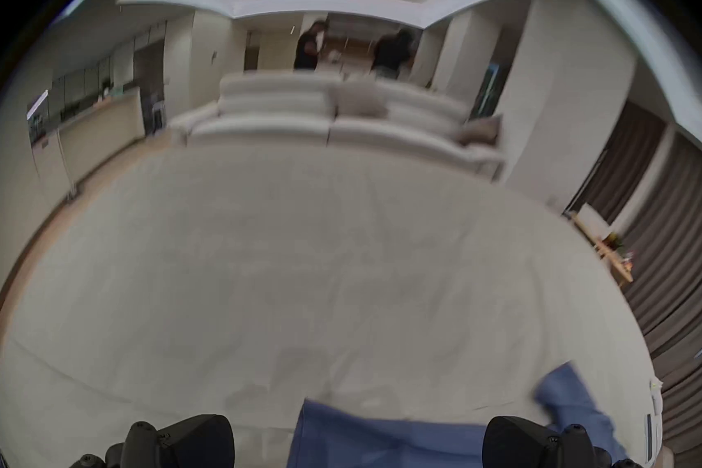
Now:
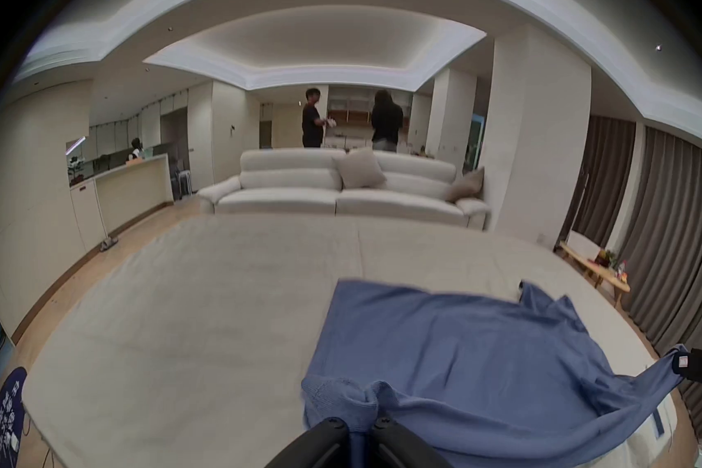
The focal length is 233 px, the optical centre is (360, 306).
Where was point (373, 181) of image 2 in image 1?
[372, 111]
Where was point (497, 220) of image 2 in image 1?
[510, 173]
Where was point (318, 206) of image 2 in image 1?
[308, 135]
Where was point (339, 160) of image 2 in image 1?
[335, 87]
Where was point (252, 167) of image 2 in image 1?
[233, 91]
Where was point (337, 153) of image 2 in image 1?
[333, 81]
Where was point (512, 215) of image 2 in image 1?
[527, 172]
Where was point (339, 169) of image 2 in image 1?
[334, 96]
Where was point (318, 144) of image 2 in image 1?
[311, 68]
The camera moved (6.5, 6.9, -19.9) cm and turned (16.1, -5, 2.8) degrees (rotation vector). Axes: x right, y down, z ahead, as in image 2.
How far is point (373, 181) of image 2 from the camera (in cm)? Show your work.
Same point in image 1: (372, 111)
Lens distortion: too large to triangulate
Depth ≈ 210.3 cm
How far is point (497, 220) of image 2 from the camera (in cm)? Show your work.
Same point in image 1: (510, 173)
Lens distortion: too large to triangulate
Depth ≈ 168.9 cm
